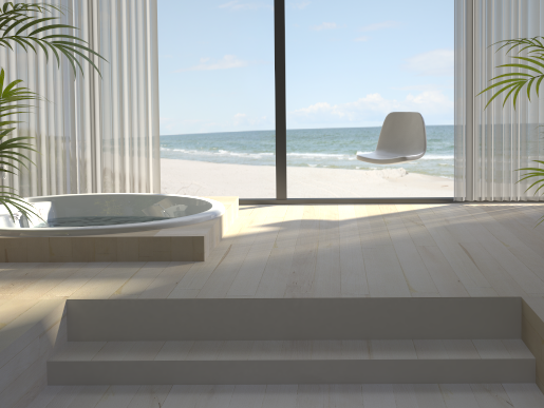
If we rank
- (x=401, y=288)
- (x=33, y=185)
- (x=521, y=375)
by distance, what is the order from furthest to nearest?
(x=33, y=185)
(x=401, y=288)
(x=521, y=375)

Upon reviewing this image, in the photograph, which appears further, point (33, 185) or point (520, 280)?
point (33, 185)

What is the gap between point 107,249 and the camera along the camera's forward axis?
465cm

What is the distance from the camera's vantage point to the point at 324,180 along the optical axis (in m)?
17.0

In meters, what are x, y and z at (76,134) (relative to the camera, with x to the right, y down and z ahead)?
(-1.38, -0.50, 6.68)

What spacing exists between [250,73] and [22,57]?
33.8 ft

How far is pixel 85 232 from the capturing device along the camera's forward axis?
185 inches

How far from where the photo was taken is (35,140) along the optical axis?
675cm

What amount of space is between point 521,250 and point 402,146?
1740 millimetres

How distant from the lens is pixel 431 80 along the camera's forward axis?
1658 centimetres

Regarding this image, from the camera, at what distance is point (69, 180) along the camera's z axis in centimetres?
676

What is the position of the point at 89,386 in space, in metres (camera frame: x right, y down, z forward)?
(-0.68, 0.68, 3.60)

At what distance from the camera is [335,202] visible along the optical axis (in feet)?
22.1

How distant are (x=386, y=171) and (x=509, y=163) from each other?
10.4m

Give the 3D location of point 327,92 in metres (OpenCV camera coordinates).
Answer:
(1.01, -2.03, 16.83)

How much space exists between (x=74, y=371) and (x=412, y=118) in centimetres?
342

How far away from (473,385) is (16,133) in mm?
4324

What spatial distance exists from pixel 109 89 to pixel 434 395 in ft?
13.2

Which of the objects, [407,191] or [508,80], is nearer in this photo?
[508,80]

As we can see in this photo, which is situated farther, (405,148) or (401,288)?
(405,148)

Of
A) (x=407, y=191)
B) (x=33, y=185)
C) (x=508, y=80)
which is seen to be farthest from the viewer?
(x=407, y=191)

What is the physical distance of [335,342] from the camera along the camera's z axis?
377 centimetres

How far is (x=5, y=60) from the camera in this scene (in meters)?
6.70
